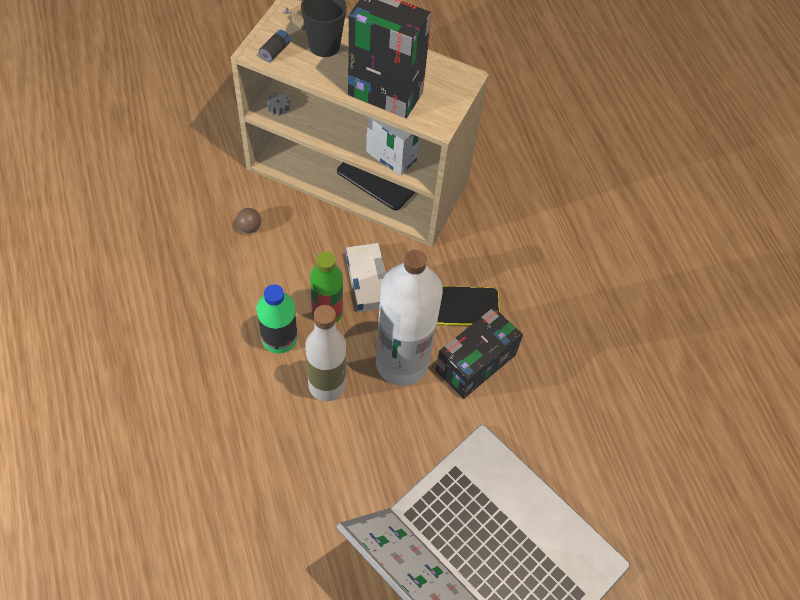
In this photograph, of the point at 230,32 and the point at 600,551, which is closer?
the point at 600,551

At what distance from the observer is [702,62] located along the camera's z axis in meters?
1.878

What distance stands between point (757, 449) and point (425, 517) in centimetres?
54.8

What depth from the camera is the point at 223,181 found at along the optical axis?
165.8 centimetres

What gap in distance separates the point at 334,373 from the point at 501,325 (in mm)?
282

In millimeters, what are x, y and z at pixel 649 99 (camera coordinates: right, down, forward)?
(499, -401, 1818)

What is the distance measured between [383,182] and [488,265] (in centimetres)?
24.7

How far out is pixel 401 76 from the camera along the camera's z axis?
131.9 cm

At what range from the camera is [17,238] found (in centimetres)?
157.3

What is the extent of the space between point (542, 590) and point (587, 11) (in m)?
1.223

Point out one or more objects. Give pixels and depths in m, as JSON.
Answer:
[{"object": "ball", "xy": [248, 220], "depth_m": 1.570}]

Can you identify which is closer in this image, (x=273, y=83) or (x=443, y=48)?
(x=273, y=83)

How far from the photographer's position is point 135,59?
1.796 m

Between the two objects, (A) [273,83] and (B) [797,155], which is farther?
(B) [797,155]

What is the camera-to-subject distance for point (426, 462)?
4.624 feet

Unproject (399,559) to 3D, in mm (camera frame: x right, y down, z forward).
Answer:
(-1, 348, 1219)

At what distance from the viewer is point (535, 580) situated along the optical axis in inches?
51.76

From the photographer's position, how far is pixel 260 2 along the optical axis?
1.895m
